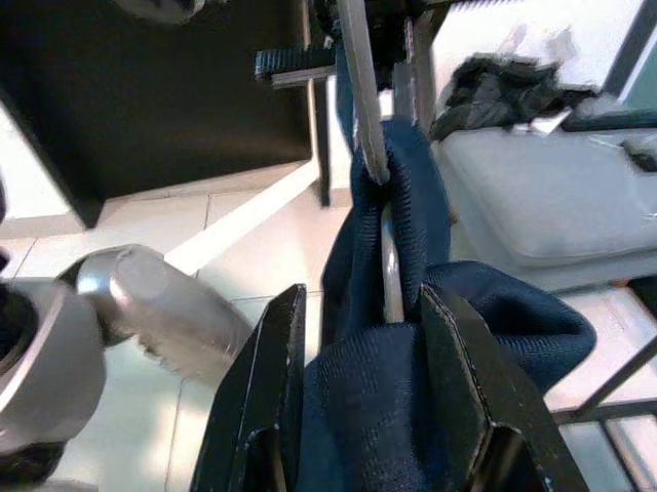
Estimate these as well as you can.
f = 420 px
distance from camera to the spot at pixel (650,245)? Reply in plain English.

I'd say 825 millimeters.

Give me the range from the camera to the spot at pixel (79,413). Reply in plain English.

I'd say 307 millimeters.

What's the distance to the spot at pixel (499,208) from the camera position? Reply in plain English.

Its depth is about 847 millimeters.

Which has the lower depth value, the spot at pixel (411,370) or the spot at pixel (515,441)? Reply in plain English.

The closer one is the spot at pixel (515,441).

